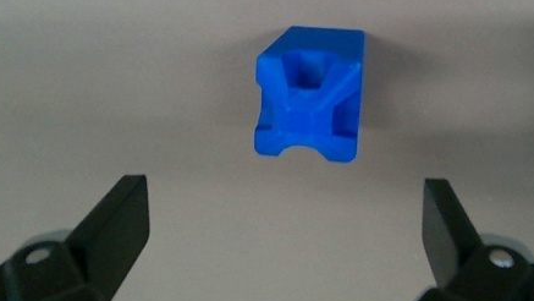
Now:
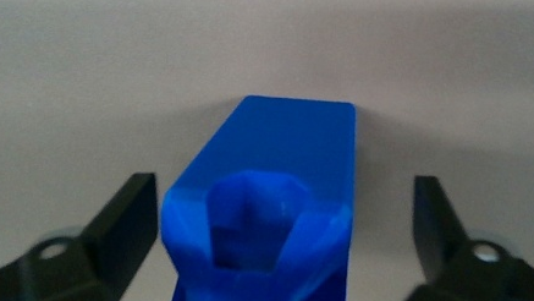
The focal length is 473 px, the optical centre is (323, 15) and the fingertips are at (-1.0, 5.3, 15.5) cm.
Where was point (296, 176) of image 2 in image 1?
[330, 51]
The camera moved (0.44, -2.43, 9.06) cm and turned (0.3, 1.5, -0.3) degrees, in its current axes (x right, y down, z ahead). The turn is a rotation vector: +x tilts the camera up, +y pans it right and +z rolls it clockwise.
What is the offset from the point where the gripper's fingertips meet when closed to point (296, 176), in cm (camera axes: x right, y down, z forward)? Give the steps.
In image 1: (330, 51)
Lens distortion: small
With the camera's turn undone = (330, 51) rotated by (-0.3, -1.5, 0.3) degrees = (317, 53)
Shift in y = 53 - 176 = -123 px
Pixels from centre = 53 - 15 = 38 px
Depth = (focal length * move down - pixels from centre * move ahead) / shift = (473 * (-2.43) - 38 * 9.06) / (-123) = (-1149.39 - 344.28) / (-123) = -1493.67 / (-123) = 12.1 cm
Right of the camera = (x - centre x) * depth / focal length = (296 - 323) * 12.1 / 473 = -0.7 cm
Down from the camera = (y - centre y) * depth / focal length = (176 - 15) * 12.1 / 473 = 4.1 cm
From the fingertips = (right, down, depth) - fingertips = (-0.7, 4.1, 12.1) - (-1.0, 5.3, 15.5) = (0.3, -1.2, -3.4) cm
Between the fingers? maybe
